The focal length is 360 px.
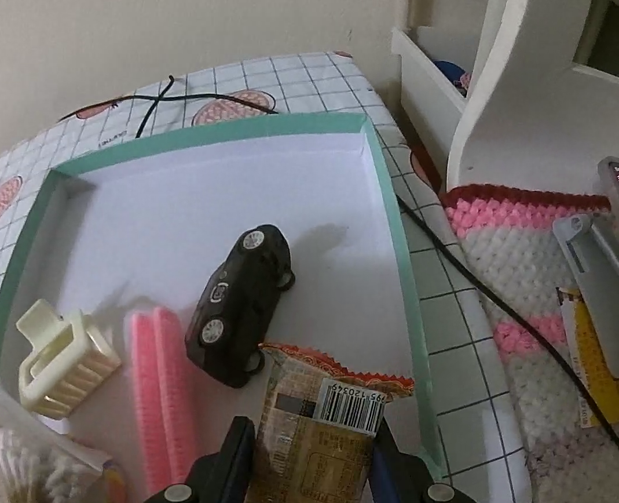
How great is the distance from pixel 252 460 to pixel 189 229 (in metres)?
0.142

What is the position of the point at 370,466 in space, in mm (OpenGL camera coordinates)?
(19, -63, -92)

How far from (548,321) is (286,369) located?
16.4cm

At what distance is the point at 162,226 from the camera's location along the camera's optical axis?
8.00 inches

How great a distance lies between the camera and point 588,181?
210 mm

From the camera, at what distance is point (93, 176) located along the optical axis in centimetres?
22.8

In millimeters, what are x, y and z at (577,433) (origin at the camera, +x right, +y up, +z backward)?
(149, -88, -135)

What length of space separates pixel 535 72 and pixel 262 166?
0.171 meters

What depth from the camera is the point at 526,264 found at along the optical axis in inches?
7.54

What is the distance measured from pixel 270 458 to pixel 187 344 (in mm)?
61

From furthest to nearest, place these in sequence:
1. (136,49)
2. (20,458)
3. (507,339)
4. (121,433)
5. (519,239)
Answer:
(136,49) > (519,239) > (507,339) > (121,433) > (20,458)

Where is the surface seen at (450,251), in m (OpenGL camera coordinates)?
(0.079, 0.002, -0.192)

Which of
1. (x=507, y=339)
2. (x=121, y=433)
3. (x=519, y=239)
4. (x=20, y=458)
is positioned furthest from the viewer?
(x=519, y=239)

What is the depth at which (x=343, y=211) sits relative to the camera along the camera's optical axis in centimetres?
20.1

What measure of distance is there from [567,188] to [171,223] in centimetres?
27.2

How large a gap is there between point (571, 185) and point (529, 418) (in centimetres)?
17.2

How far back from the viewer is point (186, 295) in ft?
0.579

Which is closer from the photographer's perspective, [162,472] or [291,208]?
[162,472]

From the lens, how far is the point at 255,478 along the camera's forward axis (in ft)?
0.295

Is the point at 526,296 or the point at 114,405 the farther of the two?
the point at 526,296

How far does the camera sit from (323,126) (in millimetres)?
221

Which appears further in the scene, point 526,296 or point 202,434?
point 526,296

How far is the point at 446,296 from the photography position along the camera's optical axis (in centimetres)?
17.7
